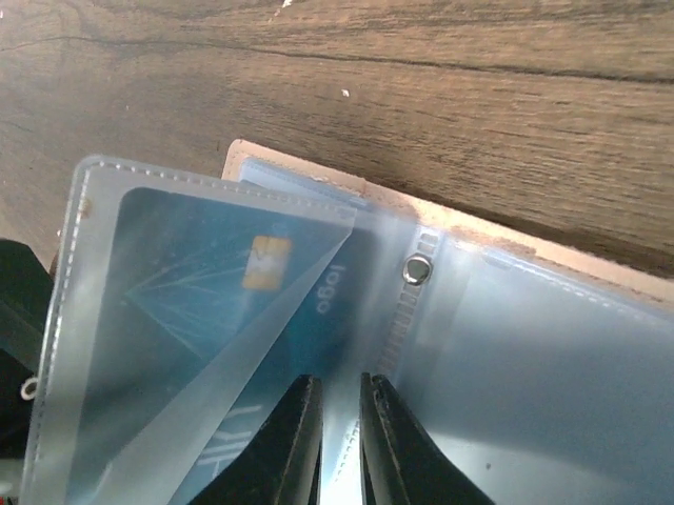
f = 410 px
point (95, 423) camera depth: 2.6 inches
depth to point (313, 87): 4.7 inches
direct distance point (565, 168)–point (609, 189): 0.3 inches
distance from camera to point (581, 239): 2.9 inches
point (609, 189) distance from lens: 2.8 inches
